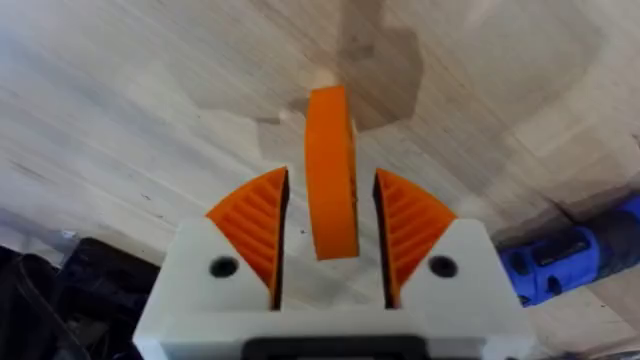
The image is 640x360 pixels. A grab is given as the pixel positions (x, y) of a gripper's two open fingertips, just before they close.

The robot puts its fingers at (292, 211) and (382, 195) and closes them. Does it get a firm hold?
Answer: Yes

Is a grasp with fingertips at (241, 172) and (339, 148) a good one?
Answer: No

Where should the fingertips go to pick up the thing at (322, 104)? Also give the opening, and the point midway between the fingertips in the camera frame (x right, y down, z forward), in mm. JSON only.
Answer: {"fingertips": [[287, 187], [375, 177]], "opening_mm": 43, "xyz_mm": [3, 4, 175]}

